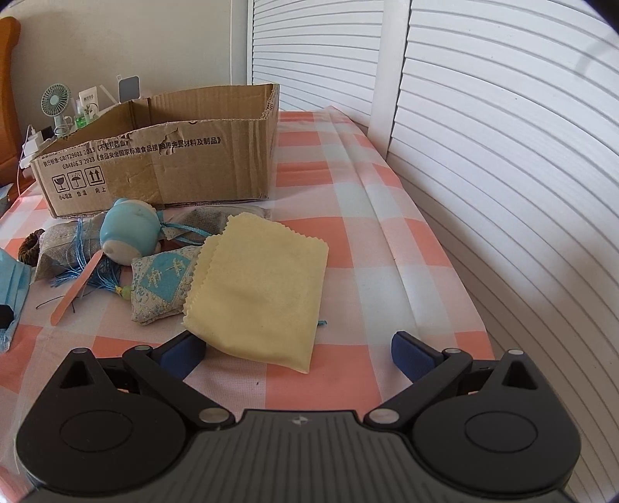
(1) distance from camera to the point at [240, 337]?
Solution: 5.2 in
(2) Taking depth into account, what's the distance between the point at [99, 230] and the point at [393, 207]?
Solution: 9.8 in
(3) Need depth of the point at [99, 230] from the camera.
Solution: 7.4 in
(4) Between the point at [128, 50] and the point at [393, 207], which is further from where the shot was taken?
Solution: the point at [128, 50]
